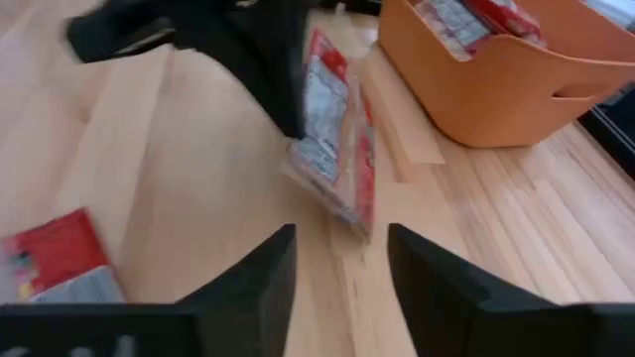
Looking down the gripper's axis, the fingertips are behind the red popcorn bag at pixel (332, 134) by 111 millimeters.
